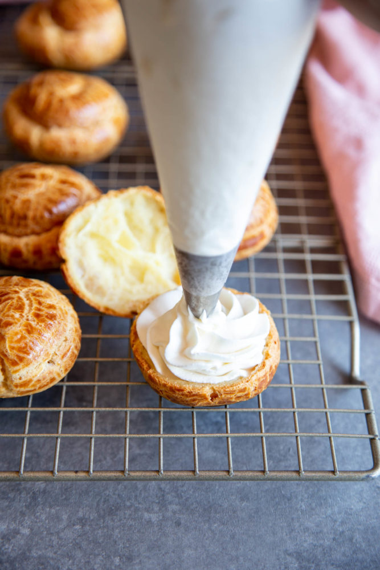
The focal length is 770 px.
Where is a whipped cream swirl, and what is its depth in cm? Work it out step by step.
Pixel: (203, 337)
Endpoints: (138, 335), (265, 338)
Size in pixels = sqrt((265 - 138)**2 + (338 - 335)**2) = 127 px
Physical size ~ 6.7 cm
Distance from the camera = focal length * physical size / size in pixels = 770 * 6.7 / 127 = 40.6 cm
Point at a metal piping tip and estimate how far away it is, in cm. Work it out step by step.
Pixel: (203, 279)
Endpoints: (195, 316), (208, 255)
Size in pixels = sqrt((208 - 195)**2 + (316 - 255)**2) = 62 px
Physical size ~ 2.8 cm
Distance from the camera = focal length * physical size / size in pixels = 770 * 2.8 / 62 = 34.8 cm
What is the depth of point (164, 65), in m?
0.274
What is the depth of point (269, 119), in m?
0.289
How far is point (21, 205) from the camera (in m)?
0.469
